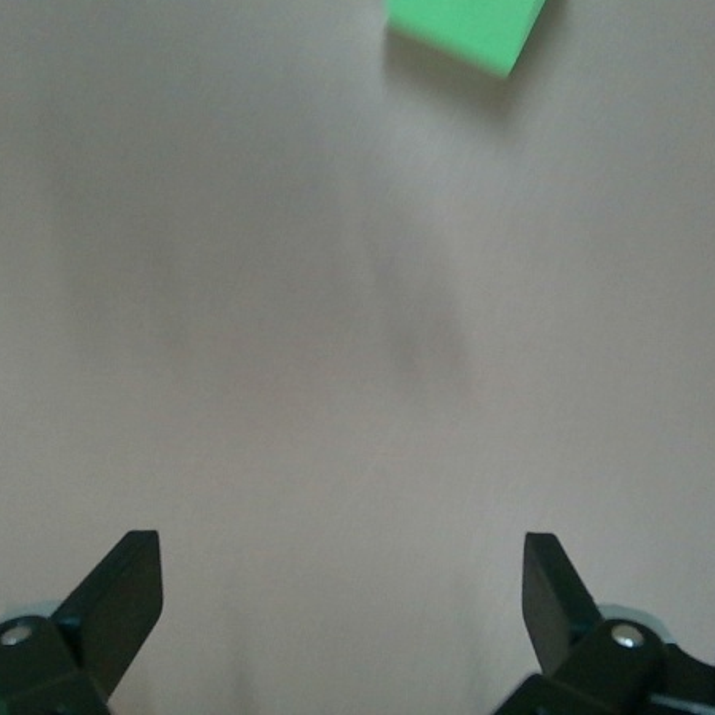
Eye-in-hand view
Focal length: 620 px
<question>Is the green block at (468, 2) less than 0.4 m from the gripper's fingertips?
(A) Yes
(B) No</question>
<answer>(A)</answer>
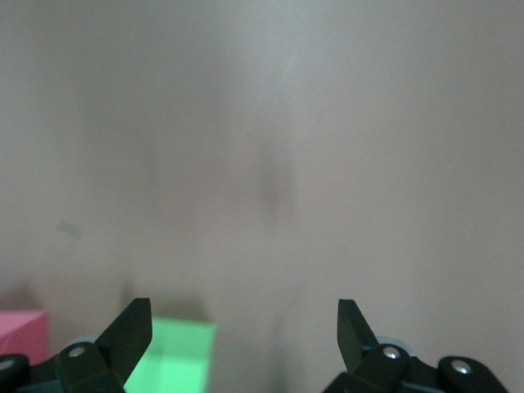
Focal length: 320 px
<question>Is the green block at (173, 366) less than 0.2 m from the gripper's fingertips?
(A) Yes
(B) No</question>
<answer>(A)</answer>
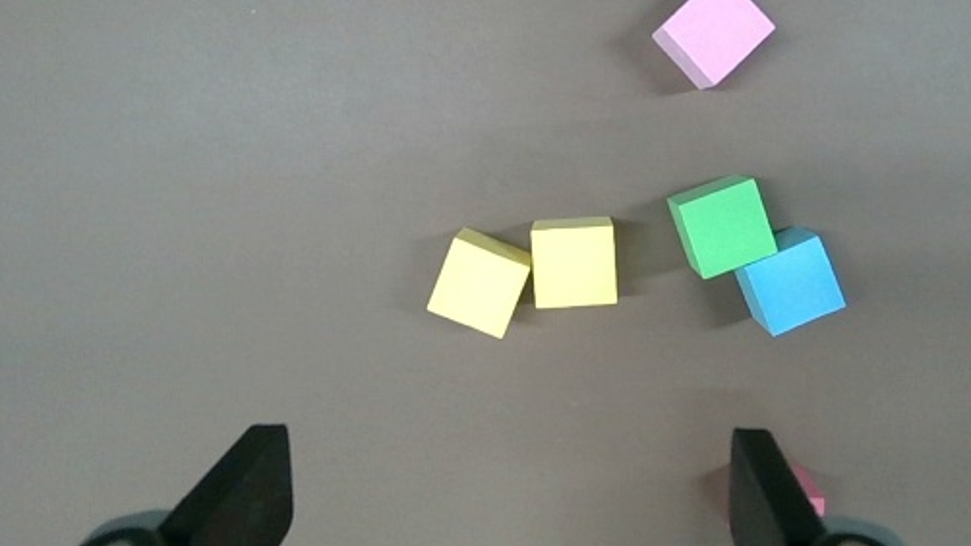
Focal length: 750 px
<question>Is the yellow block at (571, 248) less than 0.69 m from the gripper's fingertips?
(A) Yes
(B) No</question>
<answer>(A)</answer>
